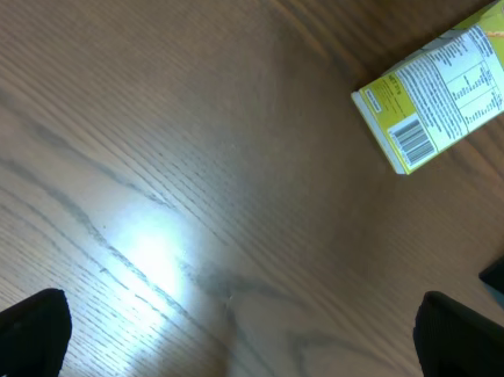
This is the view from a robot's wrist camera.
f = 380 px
[request] Looking through the wrist camera, do I go up or down to face the yellow packet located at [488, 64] head-on? Return JSON.
[reply] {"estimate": "up"}
[request] Camera view: the yellow packet left or right of the gripper? Return JSON.
[reply] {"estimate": "right"}
[request] Robot self-check: advance 10 centimeters in gripper direction; still short of the yellow packet? Return JSON.
[reply] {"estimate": true}
